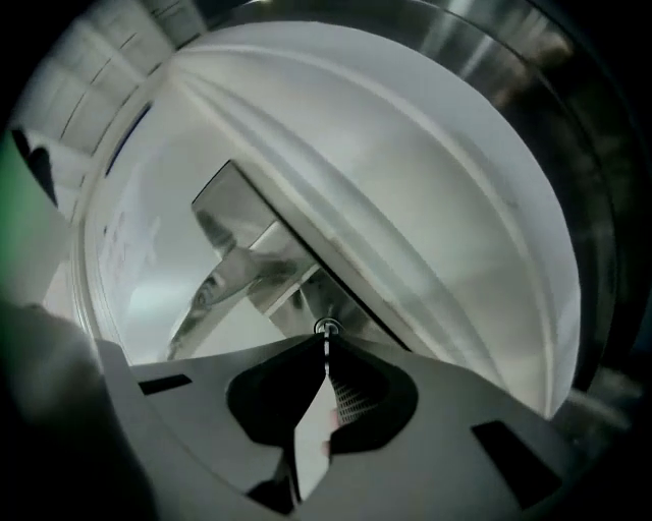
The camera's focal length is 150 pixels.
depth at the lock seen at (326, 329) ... 0.116 m
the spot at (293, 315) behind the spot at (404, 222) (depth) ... 0.032 m
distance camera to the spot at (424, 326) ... 0.097 m
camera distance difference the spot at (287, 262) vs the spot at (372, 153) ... 0.032 m
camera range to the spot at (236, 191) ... 0.129 m
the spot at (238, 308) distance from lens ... 0.135 m
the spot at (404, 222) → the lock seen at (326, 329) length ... 0.096 m
